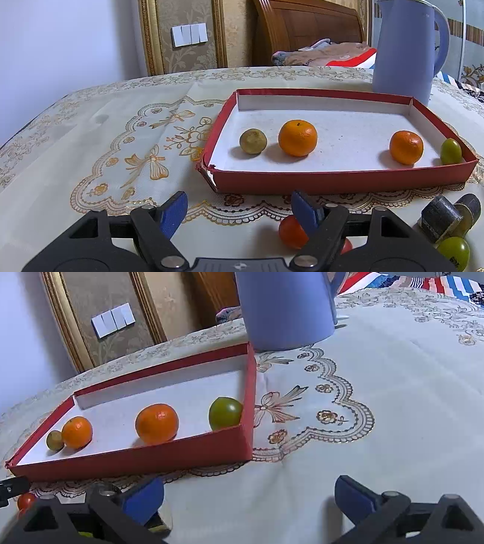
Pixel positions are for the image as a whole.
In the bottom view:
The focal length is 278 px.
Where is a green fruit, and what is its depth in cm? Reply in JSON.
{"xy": [225, 413], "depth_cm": 22.6}
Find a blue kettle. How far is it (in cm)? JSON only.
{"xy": [283, 275], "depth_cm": 36.0}
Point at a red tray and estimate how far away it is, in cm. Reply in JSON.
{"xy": [135, 461], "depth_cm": 21.5}
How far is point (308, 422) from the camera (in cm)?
22.9
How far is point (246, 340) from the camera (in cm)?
49.3
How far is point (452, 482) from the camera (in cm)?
13.5
